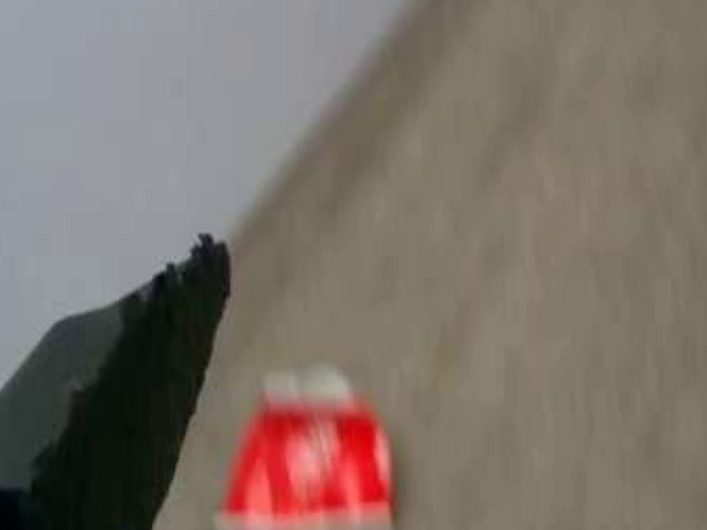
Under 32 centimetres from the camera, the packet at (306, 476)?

no

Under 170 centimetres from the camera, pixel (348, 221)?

yes

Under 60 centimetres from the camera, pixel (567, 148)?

no

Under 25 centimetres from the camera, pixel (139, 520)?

yes

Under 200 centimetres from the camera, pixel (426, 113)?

yes

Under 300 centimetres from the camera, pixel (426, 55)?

yes

